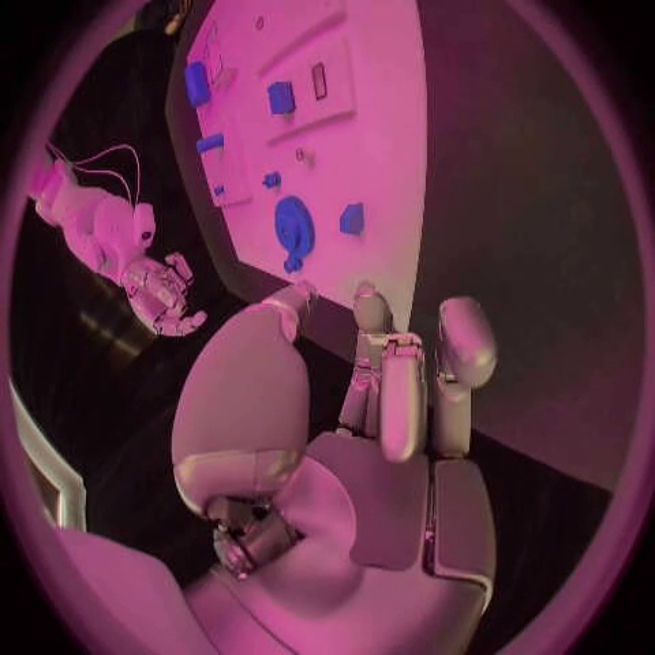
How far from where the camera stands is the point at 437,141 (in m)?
0.084

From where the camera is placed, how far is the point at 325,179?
15.4 centimetres

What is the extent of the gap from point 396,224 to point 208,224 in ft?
1.740

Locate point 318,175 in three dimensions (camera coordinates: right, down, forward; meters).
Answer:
(-0.012, -0.117, 0.156)

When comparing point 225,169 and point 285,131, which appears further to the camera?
point 225,169

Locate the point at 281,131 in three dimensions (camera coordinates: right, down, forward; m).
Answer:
(-0.049, -0.156, 0.141)

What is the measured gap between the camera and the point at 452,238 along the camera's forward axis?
4.45 inches

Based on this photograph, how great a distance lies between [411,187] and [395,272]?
2.49 inches

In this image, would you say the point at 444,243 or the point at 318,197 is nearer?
the point at 444,243

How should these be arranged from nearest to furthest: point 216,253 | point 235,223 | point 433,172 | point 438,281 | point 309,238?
1. point 433,172
2. point 438,281
3. point 309,238
4. point 235,223
5. point 216,253

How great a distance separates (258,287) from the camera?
1.302ft

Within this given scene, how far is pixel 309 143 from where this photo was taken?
0.140 meters

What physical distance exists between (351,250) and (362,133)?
0.091 metres

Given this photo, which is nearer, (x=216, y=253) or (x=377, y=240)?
(x=377, y=240)

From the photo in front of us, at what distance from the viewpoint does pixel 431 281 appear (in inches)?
5.56

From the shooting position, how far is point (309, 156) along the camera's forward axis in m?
0.148

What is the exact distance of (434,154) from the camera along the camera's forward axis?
0.298ft

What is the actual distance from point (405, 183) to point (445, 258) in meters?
0.055

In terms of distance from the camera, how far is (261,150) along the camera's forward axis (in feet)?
0.577

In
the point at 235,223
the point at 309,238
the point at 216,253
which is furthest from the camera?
the point at 216,253

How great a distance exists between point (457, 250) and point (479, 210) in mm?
30

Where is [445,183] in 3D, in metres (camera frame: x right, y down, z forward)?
(0.078, -0.078, 0.097)
